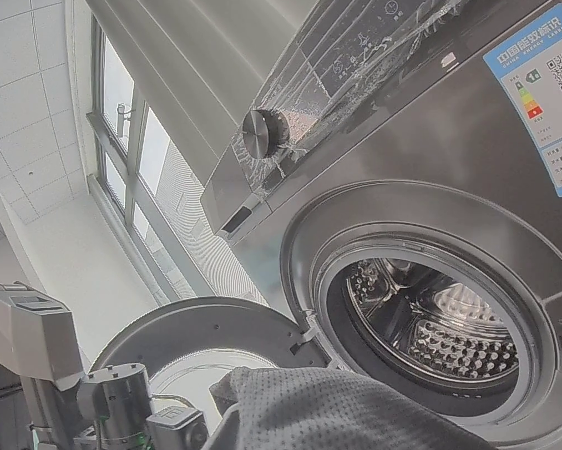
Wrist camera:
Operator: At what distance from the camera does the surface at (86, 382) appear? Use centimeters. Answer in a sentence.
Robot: The camera sees the surface at (86, 382) at a depth of 17.0cm.
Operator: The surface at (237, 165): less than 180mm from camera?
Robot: no
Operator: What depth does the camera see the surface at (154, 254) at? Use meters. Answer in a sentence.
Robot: The distance from the camera to the surface at (154, 254) is 3.699m.
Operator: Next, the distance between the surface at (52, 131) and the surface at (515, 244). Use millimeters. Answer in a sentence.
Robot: The surface at (52, 131) and the surface at (515, 244) are 3554mm apart.
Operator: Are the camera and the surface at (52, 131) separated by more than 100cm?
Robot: yes
